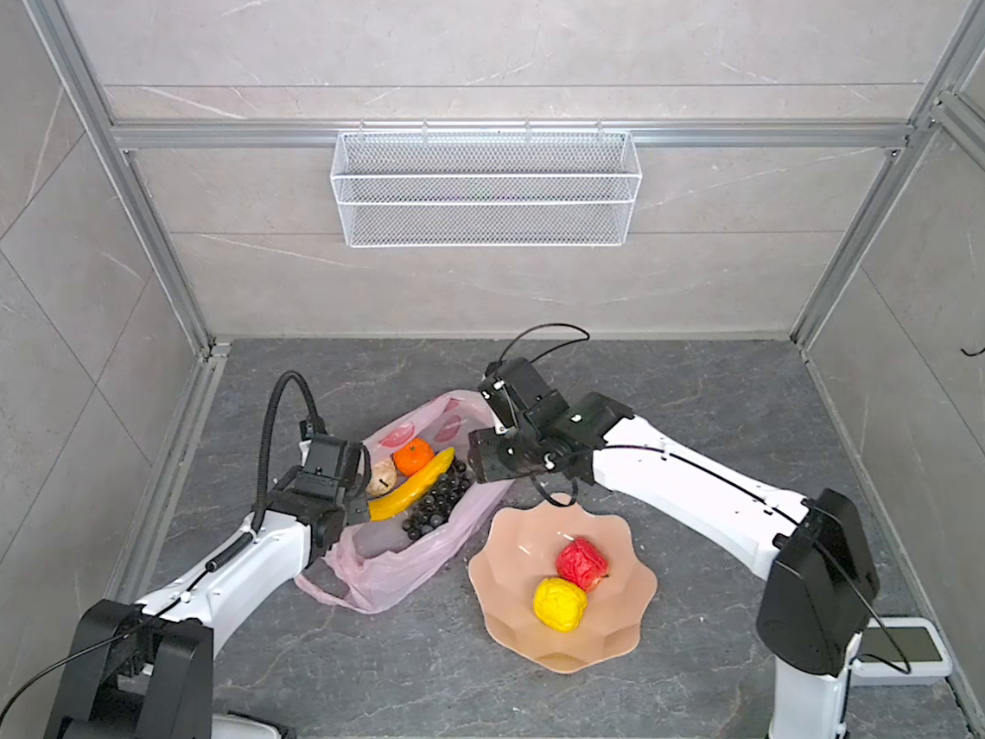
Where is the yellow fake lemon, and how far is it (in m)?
(556, 600), 0.838 m
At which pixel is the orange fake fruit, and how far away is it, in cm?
(412, 455), 100.1 cm
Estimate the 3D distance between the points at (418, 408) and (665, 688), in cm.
51.6
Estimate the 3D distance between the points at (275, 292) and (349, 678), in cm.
69.5
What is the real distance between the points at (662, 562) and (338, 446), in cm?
53.1
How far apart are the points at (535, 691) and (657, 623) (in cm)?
19.7
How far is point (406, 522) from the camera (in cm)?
96.2
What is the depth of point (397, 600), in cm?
85.7
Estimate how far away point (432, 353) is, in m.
1.214
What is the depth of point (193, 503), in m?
1.007
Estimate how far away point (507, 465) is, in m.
0.761
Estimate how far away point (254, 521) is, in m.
0.587
